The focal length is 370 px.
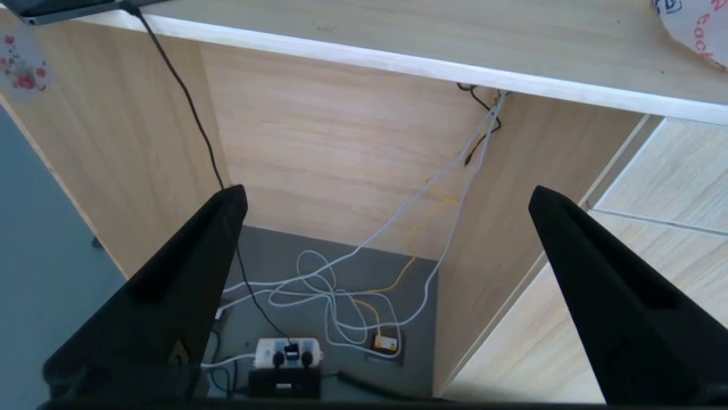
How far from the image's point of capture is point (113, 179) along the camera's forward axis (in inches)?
27.70

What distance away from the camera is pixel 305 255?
1.27m

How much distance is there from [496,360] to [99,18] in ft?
2.75

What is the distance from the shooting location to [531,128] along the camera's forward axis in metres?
0.66

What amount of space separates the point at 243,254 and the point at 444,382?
0.76 metres

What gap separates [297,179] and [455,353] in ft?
2.10

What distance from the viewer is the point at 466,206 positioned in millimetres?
1022

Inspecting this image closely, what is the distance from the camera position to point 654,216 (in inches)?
17.39

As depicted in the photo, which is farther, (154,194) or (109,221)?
(154,194)

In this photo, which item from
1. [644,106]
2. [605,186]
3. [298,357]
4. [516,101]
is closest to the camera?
[644,106]

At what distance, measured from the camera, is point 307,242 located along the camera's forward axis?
129.7cm

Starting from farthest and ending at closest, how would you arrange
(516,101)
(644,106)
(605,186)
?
1. (516,101)
2. (605,186)
3. (644,106)

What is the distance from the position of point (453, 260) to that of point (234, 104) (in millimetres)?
724

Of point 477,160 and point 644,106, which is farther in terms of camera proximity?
point 477,160

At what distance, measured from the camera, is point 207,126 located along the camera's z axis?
3.139 ft

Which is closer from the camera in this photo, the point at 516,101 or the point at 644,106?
the point at 644,106

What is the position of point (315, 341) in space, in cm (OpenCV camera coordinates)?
(-14.1, 36.6, 107.6)

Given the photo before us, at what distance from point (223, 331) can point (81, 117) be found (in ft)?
2.48

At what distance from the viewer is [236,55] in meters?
0.85

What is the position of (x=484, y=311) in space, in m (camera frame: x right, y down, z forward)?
(0.239, 0.195, 0.746)

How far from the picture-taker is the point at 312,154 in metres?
1.03

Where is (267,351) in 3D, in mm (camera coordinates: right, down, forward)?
(-276, 391, 1061)

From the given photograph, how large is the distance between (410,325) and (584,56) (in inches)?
36.17
